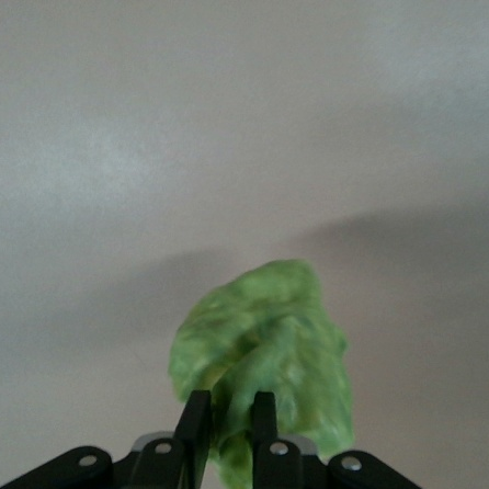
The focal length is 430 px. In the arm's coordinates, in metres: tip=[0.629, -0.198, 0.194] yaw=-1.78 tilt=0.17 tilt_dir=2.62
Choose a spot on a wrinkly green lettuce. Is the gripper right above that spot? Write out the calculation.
Wrinkly green lettuce: at (260, 333)
Spot straight below the gripper: (231, 428)
Gap right in the image ≈ 0.011 m
Gap up in the image ≈ 0.030 m
Image right, in the arm's axes = (cos(yaw), sin(yaw)) = (cos(-1.78), sin(-1.78)) = (-0.208, -0.978)
Image up, in the arm's axes = (-sin(yaw), cos(yaw)) = (0.978, -0.208)
Move = gap right × image right + gap up × image up = 0.011 × (-0.208, -0.978) + 0.030 × (0.978, -0.208) = (0.027, -0.017) m
Goal = tip + move = (0.629, -0.198) + (0.027, -0.017) = (0.656, -0.215) m
Length of the move = √(0.027² + (-0.017)²) = 0.032 m
Lined up (within 0.02 m)? 0.032 ≥ 0.02, so no
